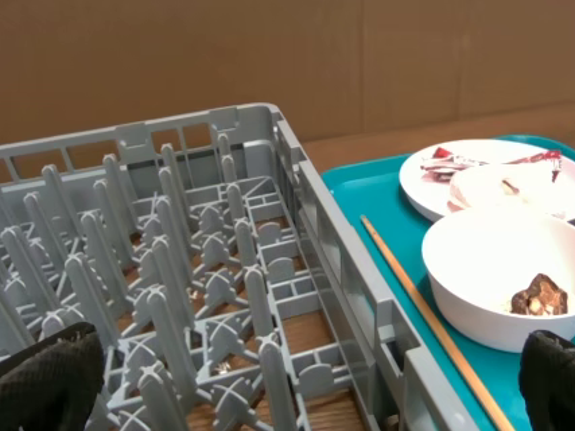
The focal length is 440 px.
the white bowl at x=490, y=245 left-right relation to gripper	right
the plate at x=427, y=191 left-right relation to gripper	right
depth of the white bowl at x=490, y=245 (inches)	13.4
